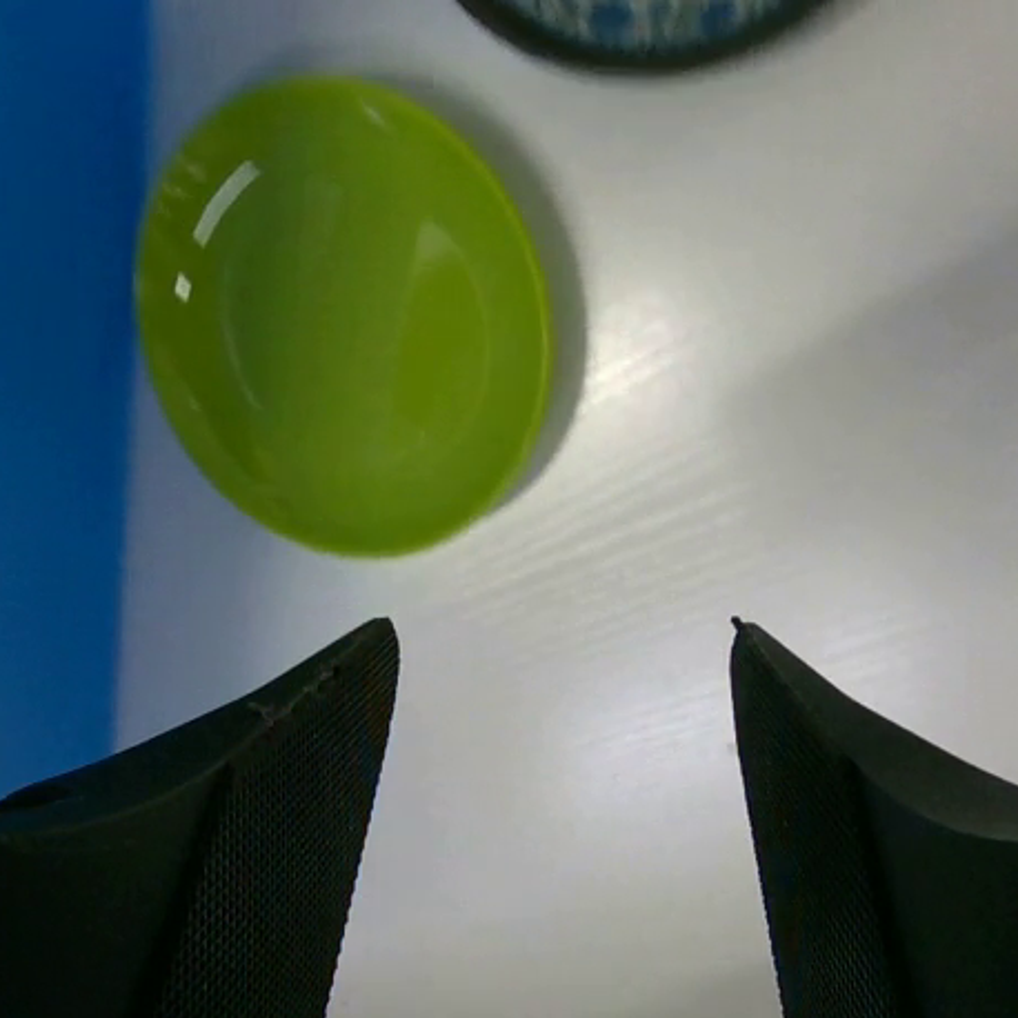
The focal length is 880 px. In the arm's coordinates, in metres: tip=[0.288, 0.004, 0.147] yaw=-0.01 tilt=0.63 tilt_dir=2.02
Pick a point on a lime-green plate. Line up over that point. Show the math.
Lime-green plate: pixel (341, 287)
Going straight down, the gripper lands at: (714, 461)
Error right in the picture ≈ -0.124 m
Error up in the picture ≈ 0.051 m
Picture right, in the arm's axes = (cos(yaw), sin(yaw)) = (cos(-0.01), sin(-0.01)) = (1.000, -0.010)
Picture up, in the arm's axes = (-sin(yaw), cos(yaw)) = (0.010, 1.000)
Move = error right × picture right + error up × picture up = -0.124 × (1.000, -0.010) + 0.051 × (0.010, 1.000) = (-0.123, 0.052) m
Goal = tip + move = (0.288, 0.004) + (-0.123, 0.052) = (0.165, 0.056) m
Distance to move = √((-0.123)² + 0.052²) = 0.134 m
Lined up to begin with (within 0.02 m)? 0.134 ≥ 0.02, so no
